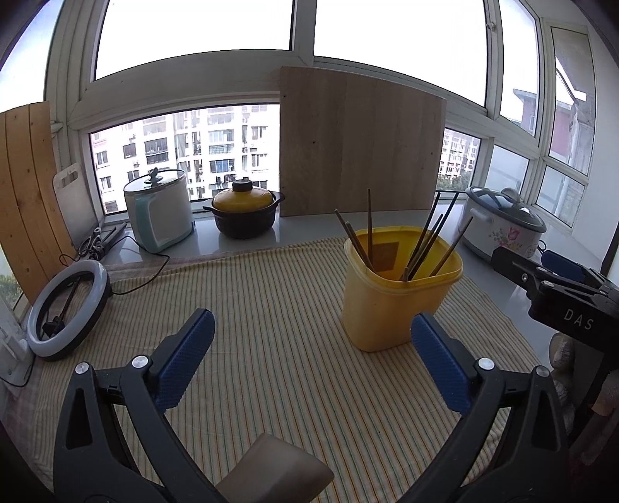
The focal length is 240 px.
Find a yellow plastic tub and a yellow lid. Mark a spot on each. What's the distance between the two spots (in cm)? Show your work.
Yellow plastic tub: pixel (381, 306), depth ≈ 24.4 cm
Yellow lid: pixel (243, 198), depth ≈ 51.8 cm
Gap in the image plane ≈ 28.4 cm
Depth gap = 51.8 - 24.4 = 27.4 cm
Straight-line distance = √(gap in the image plane² + depth gap²) = √(28.4² + 27.4²) = 39.5 cm
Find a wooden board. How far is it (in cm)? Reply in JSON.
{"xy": [351, 133], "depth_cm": 59.7}
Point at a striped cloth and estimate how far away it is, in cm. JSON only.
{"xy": [280, 369], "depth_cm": 27.8}
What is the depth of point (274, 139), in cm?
64.8
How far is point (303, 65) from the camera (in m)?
0.496
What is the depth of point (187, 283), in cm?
39.7
